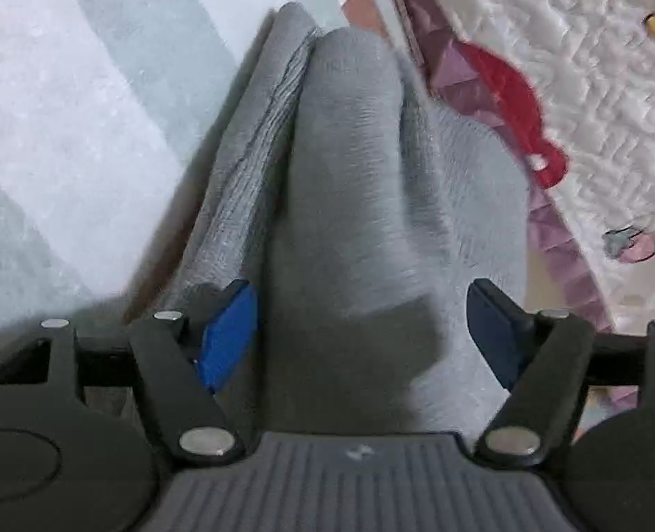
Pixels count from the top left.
1. Looking at this photo, what's the depth of pixel [28, 290]? No need to be exact. Say it as you would aloud.
twelve centimetres
2. How far away does pixel [518, 82] sit from the point where this was shot? No need to be exact. Say it as you would aloud.
forty-five centimetres
3. Depth of pixel [153, 361] from the viewer? No need to be exact. Say it as you would aloud.
nine centimetres
4. Pixel [636, 66] or pixel [512, 113]: which one is nearer the camera?
pixel [636, 66]
5. Determine the distance from pixel [15, 393] to pixel [28, 290]. No need to be exact. Say it as you would aloud.
seven centimetres
6. So is pixel [8, 363] further from the camera than 6 centimetres, would you say? (Y/N)
Y
7. Tell me the distance from the camera to pixel [15, 393]. No need to be exact. Say it as you would aloud.
seven centimetres
